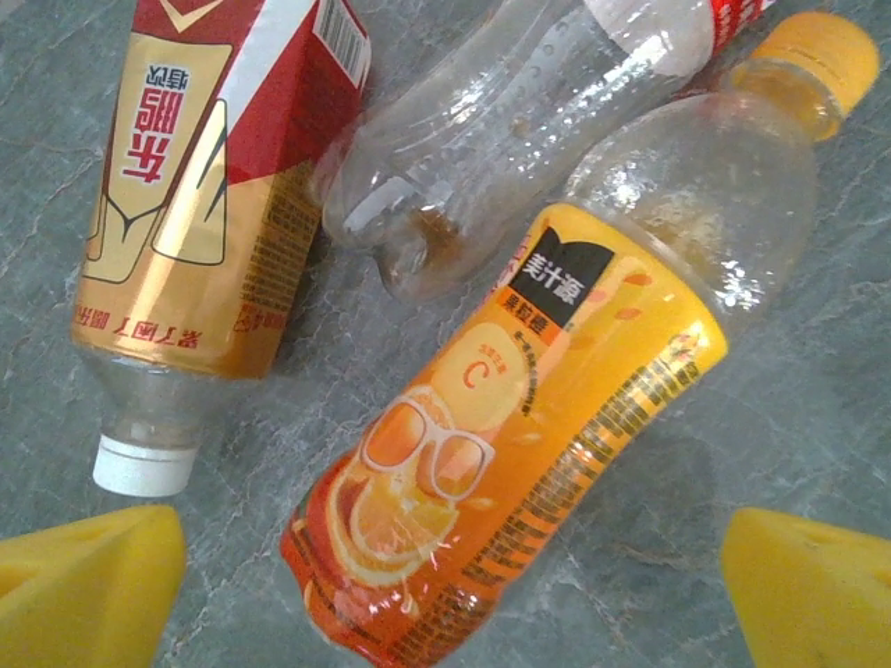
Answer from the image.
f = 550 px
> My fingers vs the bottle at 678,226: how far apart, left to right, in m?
0.055 right
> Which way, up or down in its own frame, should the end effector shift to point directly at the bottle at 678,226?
up
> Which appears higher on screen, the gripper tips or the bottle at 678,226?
the bottle at 678,226
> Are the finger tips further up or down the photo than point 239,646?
up
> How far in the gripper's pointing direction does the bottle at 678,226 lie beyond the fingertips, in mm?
60
